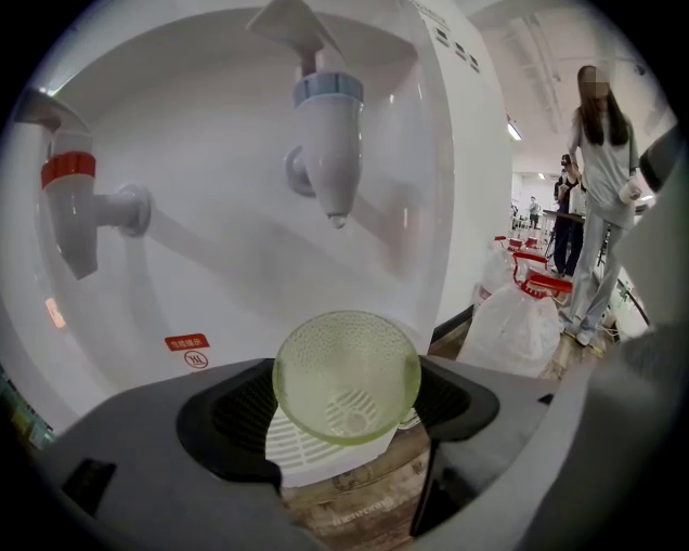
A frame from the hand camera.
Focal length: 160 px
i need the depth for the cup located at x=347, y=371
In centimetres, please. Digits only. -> 9.5
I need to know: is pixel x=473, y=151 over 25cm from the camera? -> yes
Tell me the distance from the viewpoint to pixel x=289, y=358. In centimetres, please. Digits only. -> 9.5
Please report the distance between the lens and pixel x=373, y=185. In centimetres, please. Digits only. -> 10.4
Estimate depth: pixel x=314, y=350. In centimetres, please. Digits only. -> 9.6
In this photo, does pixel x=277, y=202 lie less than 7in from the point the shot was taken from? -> yes
